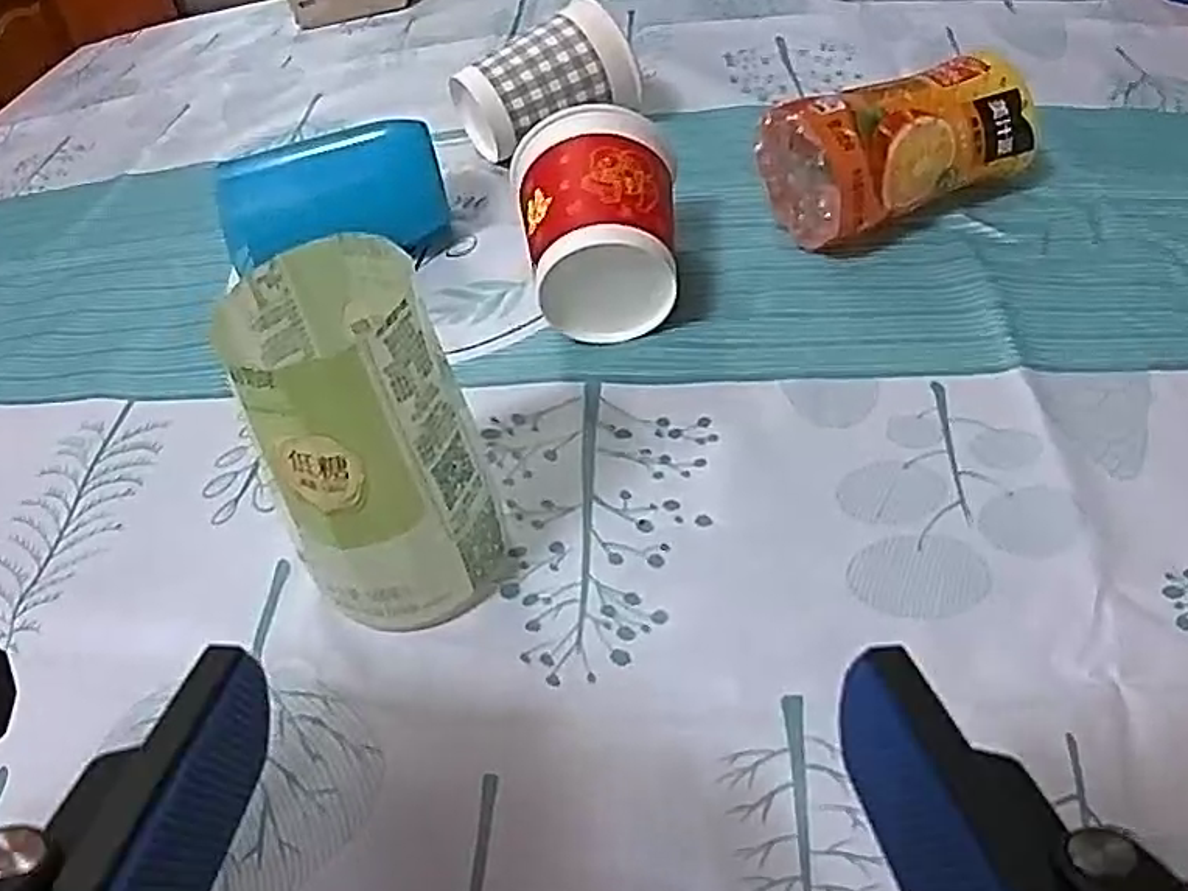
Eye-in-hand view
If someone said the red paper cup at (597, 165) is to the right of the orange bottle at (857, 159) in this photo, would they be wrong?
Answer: yes
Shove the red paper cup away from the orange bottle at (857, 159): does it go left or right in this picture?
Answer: left
